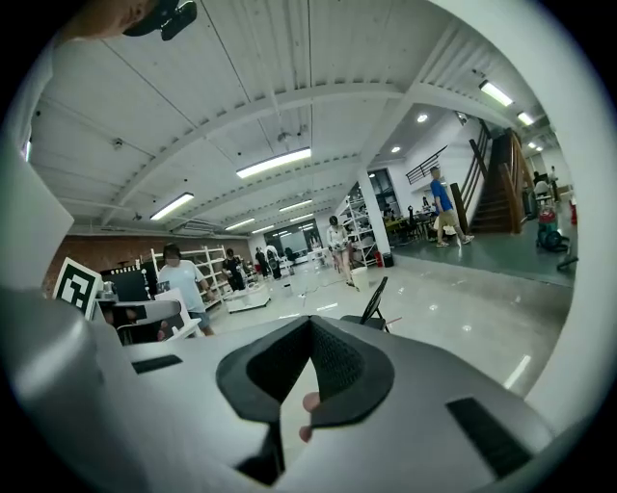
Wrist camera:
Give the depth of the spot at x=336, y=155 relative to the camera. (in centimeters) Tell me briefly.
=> From the viewpoint of this photo, the spot at x=336, y=155 is 303.3 cm away.
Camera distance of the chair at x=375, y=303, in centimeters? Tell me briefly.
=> The chair at x=375, y=303 has a depth from the camera of 70.6 cm.
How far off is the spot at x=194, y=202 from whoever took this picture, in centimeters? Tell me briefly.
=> In camera coordinates, the spot at x=194, y=202 has a depth of 292.9 cm.
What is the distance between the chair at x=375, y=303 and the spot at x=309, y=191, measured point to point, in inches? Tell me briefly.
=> Measured in 3D, the distance from the chair at x=375, y=303 to the spot at x=309, y=191 is 182.4 in.
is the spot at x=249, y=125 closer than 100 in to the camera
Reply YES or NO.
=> YES.
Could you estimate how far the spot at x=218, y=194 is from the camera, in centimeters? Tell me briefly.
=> Relative to the camera, the spot at x=218, y=194 sits at a depth of 305.4 cm.
